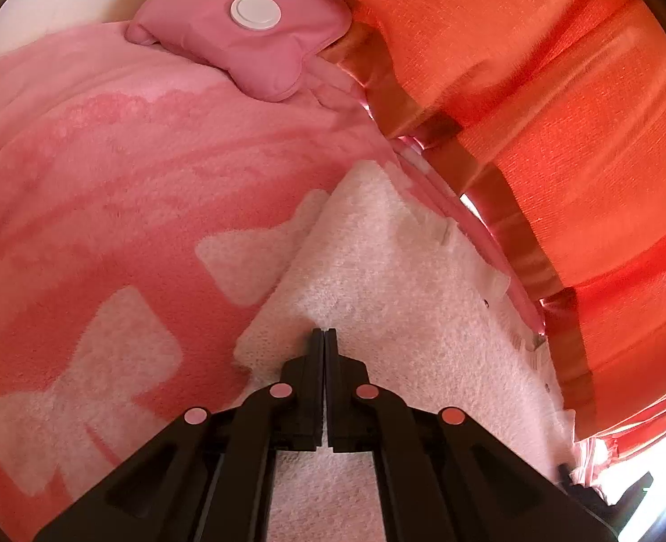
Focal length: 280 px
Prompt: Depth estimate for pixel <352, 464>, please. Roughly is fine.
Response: Pixel <352, 464> sits about 10 cm away.

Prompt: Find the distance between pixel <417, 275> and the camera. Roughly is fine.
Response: It's 17 cm away.

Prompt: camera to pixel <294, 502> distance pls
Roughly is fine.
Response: About 8 cm from the camera.

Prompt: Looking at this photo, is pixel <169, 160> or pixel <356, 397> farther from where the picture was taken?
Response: The farther one is pixel <169, 160>.

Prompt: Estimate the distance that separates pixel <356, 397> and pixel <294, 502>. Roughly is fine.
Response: Best guess: 6 cm.

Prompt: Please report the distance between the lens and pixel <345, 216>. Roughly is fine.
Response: Somewhere near 16 cm.

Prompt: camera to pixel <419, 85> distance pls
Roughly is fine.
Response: 23 cm or so.

